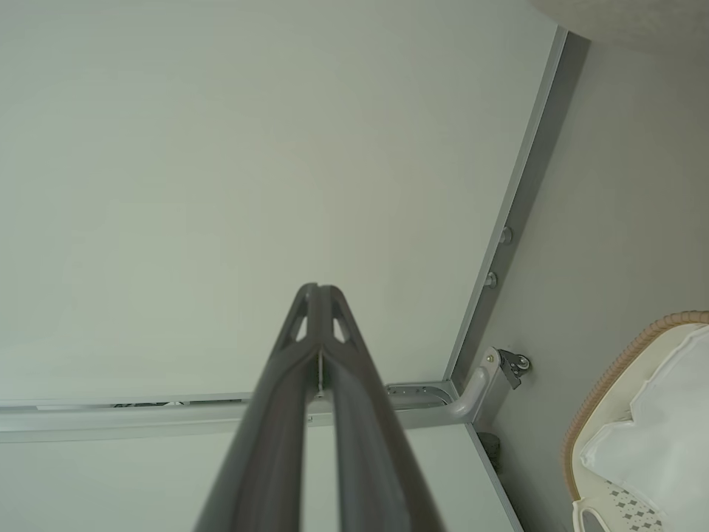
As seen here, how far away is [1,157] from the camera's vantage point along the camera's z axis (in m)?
0.476

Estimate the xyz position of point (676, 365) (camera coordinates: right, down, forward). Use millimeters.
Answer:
(310, 96, 379)

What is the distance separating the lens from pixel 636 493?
0.438 meters

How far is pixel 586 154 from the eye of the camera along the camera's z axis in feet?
2.013

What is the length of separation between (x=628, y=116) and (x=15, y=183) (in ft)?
2.998

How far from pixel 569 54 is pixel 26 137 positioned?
867 millimetres

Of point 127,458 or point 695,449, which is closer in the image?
point 695,449

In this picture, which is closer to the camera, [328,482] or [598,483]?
[598,483]

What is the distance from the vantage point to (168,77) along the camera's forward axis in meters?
0.489

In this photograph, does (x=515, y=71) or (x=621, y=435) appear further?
(x=515, y=71)

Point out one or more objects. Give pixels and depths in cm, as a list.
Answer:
- basket (614, 373): 40.2 cm

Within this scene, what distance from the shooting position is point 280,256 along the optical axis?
679 mm

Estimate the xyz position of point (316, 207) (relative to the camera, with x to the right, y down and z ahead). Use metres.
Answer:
(-0.067, -0.104, 0.640)

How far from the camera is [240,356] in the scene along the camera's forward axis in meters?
0.791

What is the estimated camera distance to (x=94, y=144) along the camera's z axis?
50.4cm

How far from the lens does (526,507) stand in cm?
76.9

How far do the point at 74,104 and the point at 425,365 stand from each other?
0.869 meters

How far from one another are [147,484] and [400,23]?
2.884ft
